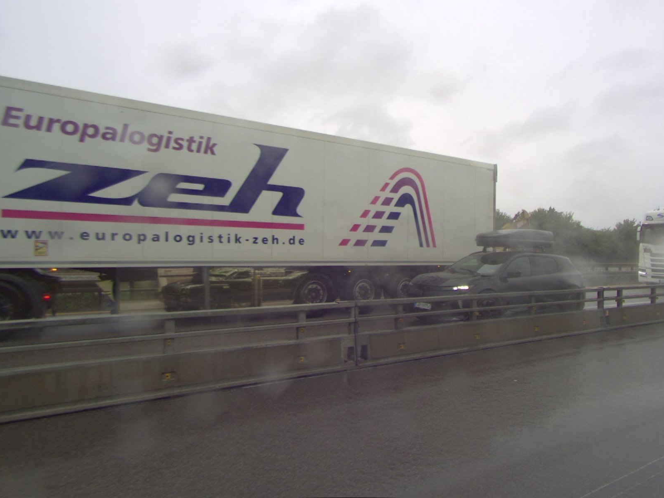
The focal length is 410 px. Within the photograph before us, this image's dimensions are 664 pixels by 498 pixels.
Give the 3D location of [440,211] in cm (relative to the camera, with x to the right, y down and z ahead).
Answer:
(296, -97, 1100)

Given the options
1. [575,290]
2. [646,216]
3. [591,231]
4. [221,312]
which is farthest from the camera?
[591,231]

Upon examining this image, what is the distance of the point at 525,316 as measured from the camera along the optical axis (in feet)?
23.0

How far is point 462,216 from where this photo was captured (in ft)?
37.1

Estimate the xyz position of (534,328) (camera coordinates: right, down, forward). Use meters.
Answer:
(3.61, 1.37, 7.09)

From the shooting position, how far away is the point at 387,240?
10.1 metres

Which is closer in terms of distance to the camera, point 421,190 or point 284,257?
point 284,257

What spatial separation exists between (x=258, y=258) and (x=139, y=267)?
219 cm

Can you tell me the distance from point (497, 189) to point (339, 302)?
340 inches

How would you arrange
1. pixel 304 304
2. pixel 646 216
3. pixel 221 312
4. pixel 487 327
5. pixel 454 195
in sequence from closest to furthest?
1. pixel 221 312
2. pixel 304 304
3. pixel 487 327
4. pixel 454 195
5. pixel 646 216

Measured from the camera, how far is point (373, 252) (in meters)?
9.93

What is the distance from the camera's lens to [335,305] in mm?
5259

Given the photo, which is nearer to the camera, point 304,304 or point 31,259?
point 304,304

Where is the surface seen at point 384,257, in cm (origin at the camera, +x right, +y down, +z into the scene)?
(130, 21, 1004)

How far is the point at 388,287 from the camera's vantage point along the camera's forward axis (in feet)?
32.9

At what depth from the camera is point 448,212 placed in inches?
435

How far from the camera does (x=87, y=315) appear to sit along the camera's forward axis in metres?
3.97

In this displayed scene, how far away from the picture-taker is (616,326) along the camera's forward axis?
8430 millimetres

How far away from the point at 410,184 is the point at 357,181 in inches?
61.4

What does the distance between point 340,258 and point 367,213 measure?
125cm

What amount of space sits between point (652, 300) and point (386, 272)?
623cm

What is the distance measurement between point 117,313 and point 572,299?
7923mm

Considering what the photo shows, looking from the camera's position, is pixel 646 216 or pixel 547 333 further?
pixel 646 216
